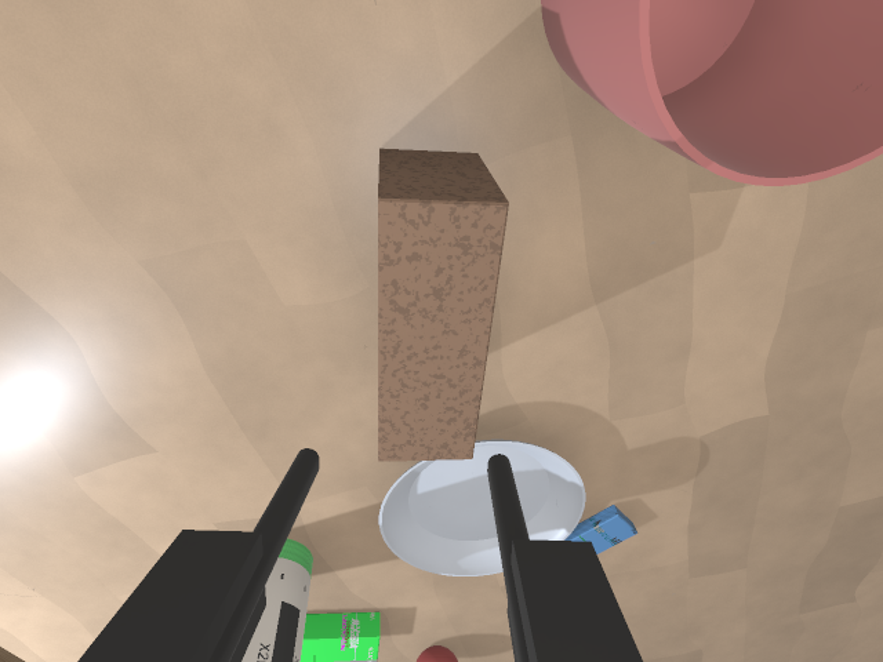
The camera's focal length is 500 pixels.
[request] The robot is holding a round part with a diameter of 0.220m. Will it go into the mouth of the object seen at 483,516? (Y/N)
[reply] N
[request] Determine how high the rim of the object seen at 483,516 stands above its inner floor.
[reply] 0.015m
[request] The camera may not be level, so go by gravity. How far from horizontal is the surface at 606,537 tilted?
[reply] 0 deg
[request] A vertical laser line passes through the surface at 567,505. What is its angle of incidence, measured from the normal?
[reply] 41 deg
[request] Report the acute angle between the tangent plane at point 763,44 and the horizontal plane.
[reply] 85 deg
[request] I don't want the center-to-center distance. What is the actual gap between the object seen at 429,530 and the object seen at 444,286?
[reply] 0.041m
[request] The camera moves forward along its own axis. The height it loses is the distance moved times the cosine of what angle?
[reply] 33 deg
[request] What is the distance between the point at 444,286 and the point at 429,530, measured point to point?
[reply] 0.236m
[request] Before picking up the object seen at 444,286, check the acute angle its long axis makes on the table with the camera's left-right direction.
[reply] 86 deg
